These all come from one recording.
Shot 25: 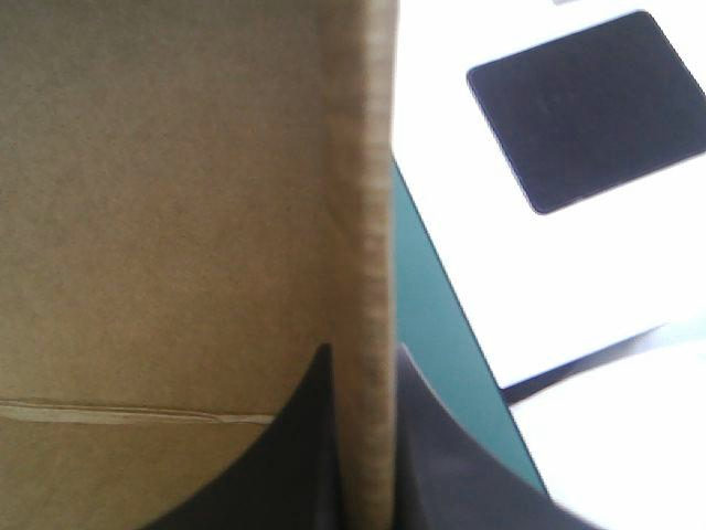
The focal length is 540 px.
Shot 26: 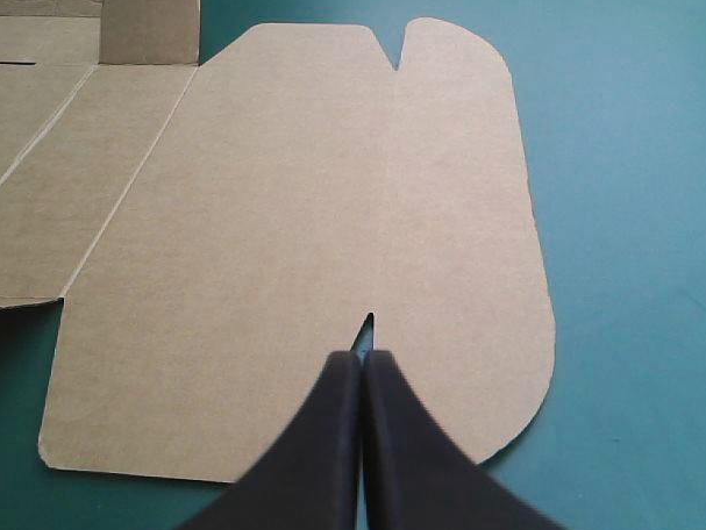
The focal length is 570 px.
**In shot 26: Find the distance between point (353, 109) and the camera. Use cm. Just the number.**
43.0

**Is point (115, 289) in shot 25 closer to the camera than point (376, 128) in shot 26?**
Yep

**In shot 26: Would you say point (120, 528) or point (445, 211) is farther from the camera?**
point (445, 211)

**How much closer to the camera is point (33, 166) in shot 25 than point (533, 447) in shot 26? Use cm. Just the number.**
9.7

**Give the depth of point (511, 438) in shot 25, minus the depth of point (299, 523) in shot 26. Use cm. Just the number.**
29.4

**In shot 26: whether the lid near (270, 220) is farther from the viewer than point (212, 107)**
Nope

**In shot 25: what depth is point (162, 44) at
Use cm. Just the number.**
16.4

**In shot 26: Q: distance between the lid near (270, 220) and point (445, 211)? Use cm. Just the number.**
10.9

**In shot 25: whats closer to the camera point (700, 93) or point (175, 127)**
point (175, 127)

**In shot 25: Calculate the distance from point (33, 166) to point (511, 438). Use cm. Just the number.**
31.5

